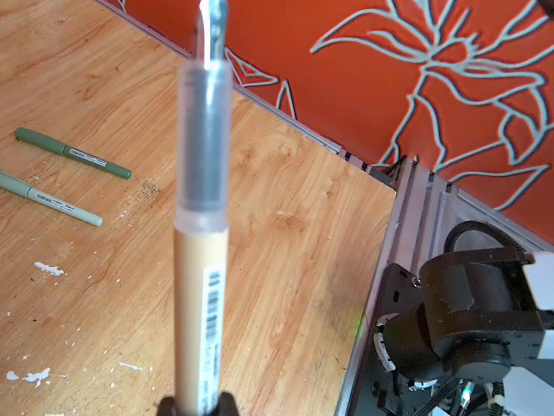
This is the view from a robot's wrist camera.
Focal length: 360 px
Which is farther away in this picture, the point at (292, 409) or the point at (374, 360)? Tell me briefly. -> Probably the point at (374, 360).
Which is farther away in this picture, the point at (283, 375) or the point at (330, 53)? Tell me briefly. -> Probably the point at (330, 53).
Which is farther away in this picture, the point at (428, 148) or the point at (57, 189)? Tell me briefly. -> Probably the point at (428, 148).
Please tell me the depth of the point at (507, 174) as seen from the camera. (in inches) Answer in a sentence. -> It's 24.4 inches away.
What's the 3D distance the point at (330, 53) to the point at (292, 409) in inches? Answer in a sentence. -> I'd say 18.1 inches.
